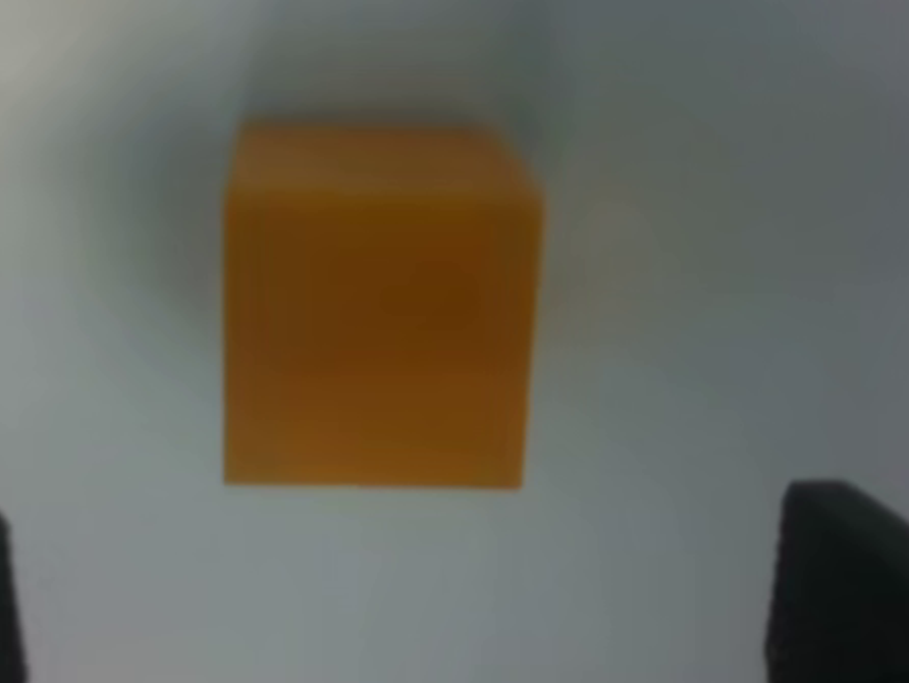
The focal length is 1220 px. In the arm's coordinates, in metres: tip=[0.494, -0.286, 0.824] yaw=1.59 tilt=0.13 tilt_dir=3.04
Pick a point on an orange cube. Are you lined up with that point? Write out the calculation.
Orange cube: at (382, 245)
Where the gripper would land: (366, 422)
Error right in the picture ≈ 0.002 m
Error up in the picture ≈ 0.023 m
Picture right, in the arm's axes = (cos(yaw), sin(yaw)) = (cos(1.59), sin(1.59)) = (-0.019, 1.000)
Picture up, in the arm's axes = (-sin(yaw), cos(yaw)) = (-1.000, -0.019)
Move = error right · picture right + error up · picture up = 0.002 · (-0.019, 1.000) + 0.023 · (-1.000, -0.019) = (-0.023, 0.002) m
New position = tip + move = (0.494, -0.286) + (-0.023, 0.002) = (0.471, -0.284) m
Length of the move = √((-0.023)² + 0.002²) = 0.023 m
Lined up (within 0.02 m)? 0.023 ≥ 0.02, so no
